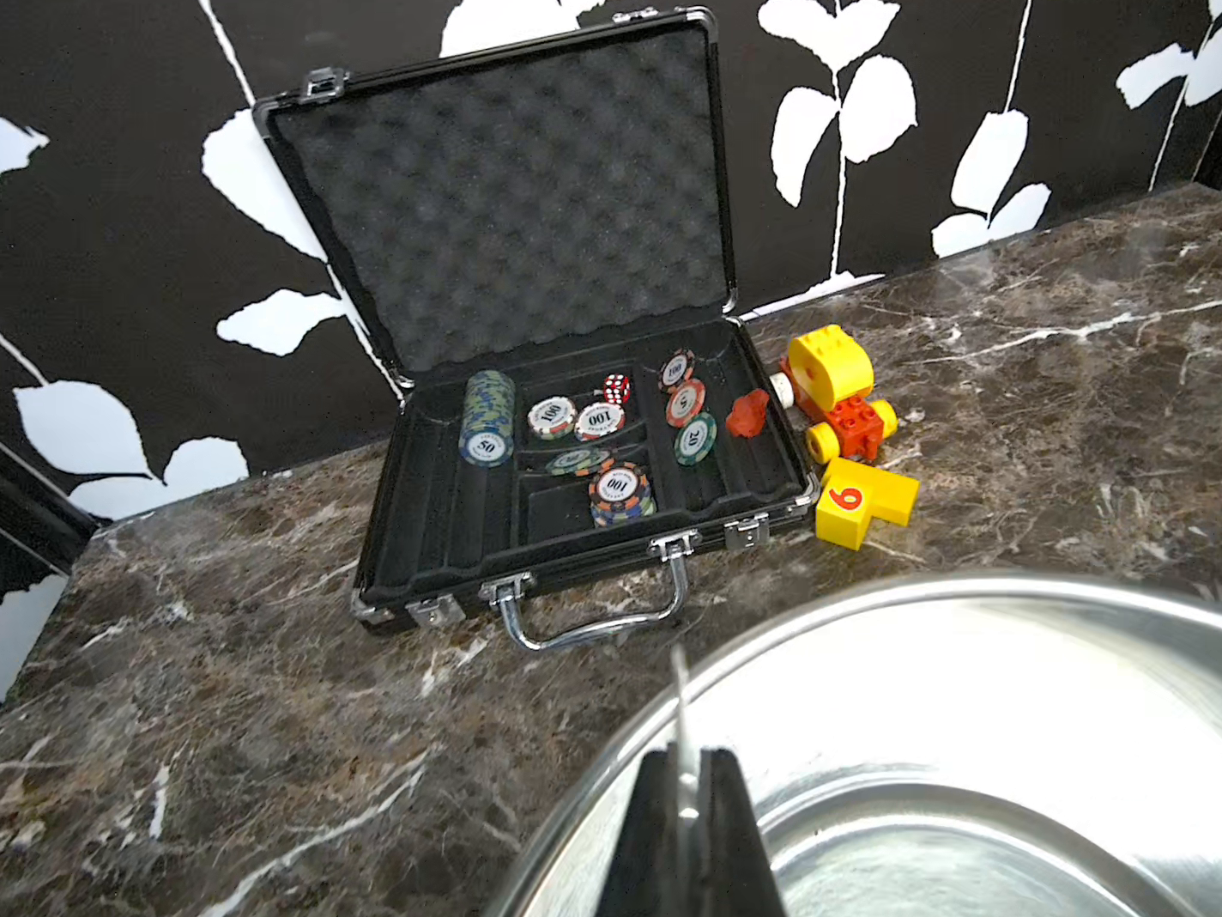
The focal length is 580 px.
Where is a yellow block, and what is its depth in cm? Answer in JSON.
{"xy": [862, 493], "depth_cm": 36.3}
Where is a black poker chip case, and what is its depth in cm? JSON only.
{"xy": [508, 185], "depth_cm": 41.7}
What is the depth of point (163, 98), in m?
0.36
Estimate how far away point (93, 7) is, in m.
0.33
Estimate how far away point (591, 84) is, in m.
0.39
